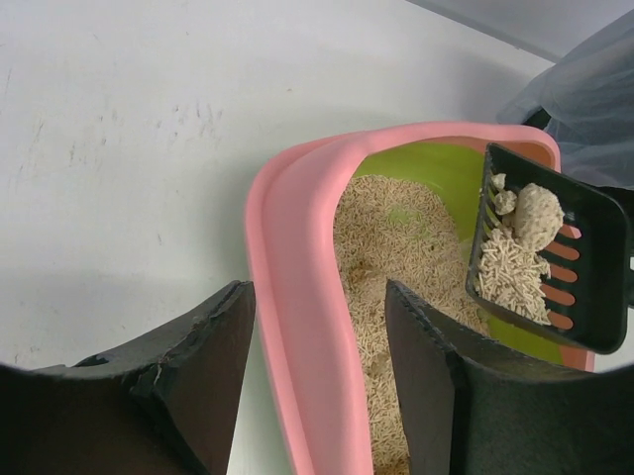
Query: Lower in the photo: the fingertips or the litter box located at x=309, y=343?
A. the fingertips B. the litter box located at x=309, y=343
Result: B.
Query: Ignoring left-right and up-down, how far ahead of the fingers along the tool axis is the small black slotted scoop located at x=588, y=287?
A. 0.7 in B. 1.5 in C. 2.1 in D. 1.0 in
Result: C.
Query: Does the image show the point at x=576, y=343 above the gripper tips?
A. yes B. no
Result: B.
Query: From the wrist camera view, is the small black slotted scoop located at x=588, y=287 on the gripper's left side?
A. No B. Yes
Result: A.
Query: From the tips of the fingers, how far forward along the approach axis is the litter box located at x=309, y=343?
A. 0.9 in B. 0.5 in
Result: A.
